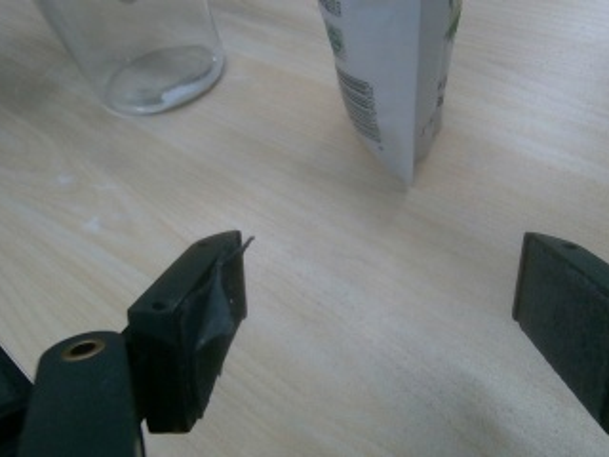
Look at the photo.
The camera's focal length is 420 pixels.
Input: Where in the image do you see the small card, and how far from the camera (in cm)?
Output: This image doesn't seem to have a small card in it.
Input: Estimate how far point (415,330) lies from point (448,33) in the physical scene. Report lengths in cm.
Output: The distance from point (448,33) to point (415,330) is 10.4 centimetres.
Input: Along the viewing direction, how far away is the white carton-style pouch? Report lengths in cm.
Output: Along the camera's viewing axis, the white carton-style pouch is 13.9 centimetres out.
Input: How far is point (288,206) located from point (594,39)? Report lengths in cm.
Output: Measured in 3D, the distance from point (288,206) to point (594,39) is 19.9 centimetres.
